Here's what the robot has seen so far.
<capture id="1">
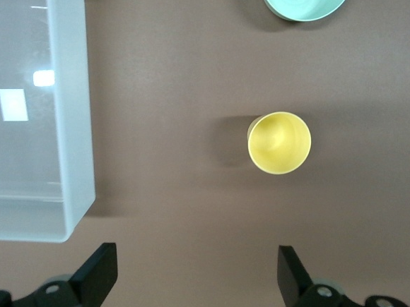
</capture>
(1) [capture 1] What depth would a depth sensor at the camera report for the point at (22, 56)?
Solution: 392mm
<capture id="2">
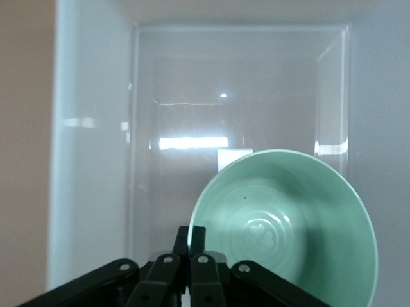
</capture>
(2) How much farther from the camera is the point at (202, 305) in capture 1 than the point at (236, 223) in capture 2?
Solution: 283mm
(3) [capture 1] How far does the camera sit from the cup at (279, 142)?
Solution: 405mm
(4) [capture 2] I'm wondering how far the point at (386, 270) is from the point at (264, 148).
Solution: 153mm
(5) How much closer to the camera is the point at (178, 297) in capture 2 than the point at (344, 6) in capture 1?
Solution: 251mm
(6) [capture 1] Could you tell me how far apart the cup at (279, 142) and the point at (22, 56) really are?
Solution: 386mm
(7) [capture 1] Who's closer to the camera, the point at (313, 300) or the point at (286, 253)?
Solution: The point at (313, 300)
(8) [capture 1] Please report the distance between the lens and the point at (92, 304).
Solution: 124mm
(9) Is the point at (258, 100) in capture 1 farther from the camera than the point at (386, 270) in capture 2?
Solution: Yes
